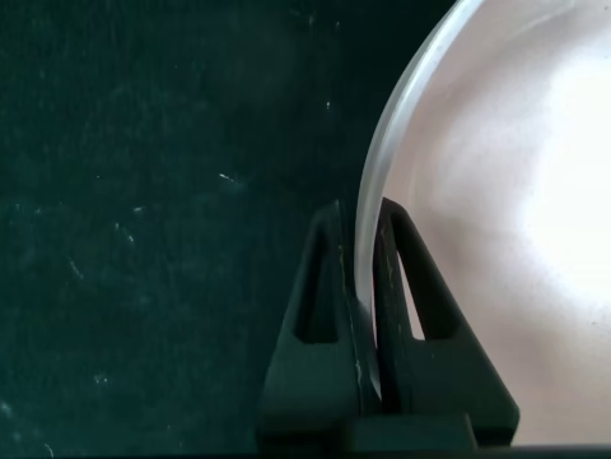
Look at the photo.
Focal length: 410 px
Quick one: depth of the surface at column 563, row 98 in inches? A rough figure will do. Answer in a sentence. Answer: Relative to the camera, the surface at column 563, row 98 sits at a depth of 5 inches.
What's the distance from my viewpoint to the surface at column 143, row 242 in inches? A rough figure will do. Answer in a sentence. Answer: The image puts the surface at column 143, row 242 at a depth of 6 inches.
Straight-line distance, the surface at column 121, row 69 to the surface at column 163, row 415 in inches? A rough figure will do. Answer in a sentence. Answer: The surface at column 121, row 69 and the surface at column 163, row 415 sit about 5 inches from each other.
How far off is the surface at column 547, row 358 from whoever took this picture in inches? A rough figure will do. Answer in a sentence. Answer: Measured from the camera, the surface at column 547, row 358 is 6 inches away.
